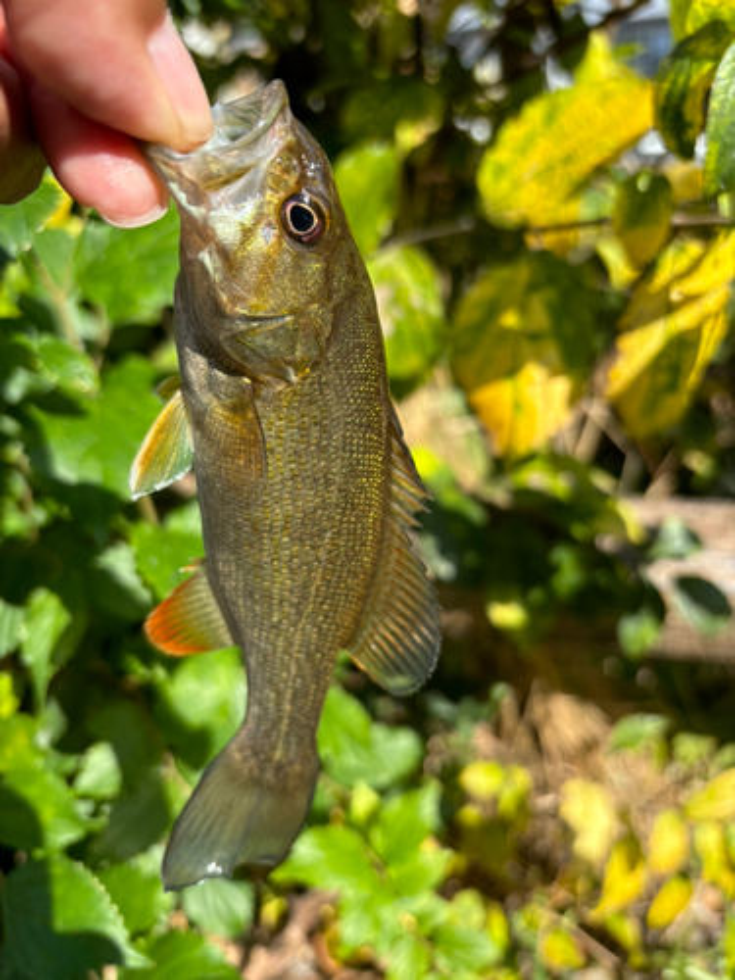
- the yellow leaf located at (x=524, y=347) how wide
- I'd say 4.3 centimetres.
